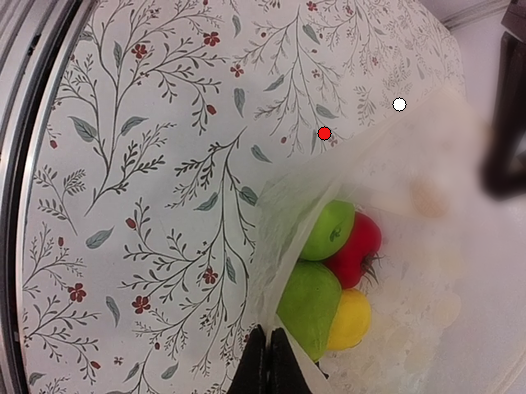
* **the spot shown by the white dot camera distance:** 390 mm
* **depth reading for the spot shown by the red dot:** 323 mm
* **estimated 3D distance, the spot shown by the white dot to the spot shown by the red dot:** 169 mm
